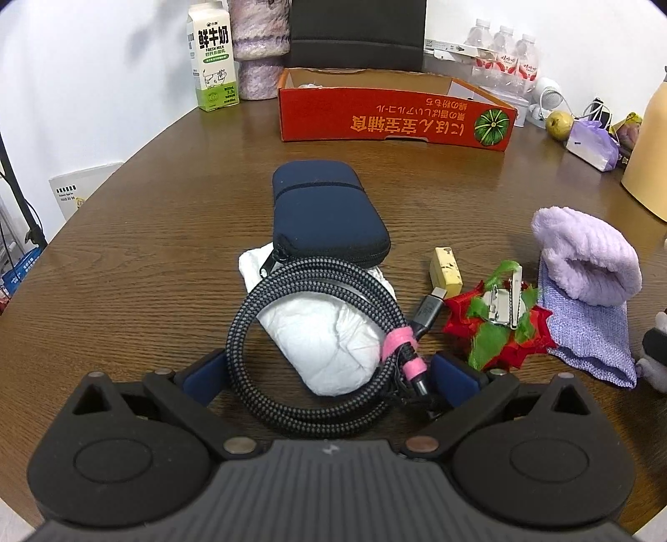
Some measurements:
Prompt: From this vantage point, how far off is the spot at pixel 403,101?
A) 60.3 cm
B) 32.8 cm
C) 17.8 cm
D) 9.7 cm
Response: B

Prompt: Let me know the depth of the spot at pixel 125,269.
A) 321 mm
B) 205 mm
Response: B

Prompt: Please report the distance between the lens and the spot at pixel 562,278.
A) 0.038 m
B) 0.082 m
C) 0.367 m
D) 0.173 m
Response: D

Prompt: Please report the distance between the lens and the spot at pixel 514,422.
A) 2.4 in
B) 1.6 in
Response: A

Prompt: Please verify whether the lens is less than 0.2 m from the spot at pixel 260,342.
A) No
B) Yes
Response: B

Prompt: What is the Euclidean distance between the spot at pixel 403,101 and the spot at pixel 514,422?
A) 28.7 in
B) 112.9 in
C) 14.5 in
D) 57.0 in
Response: C

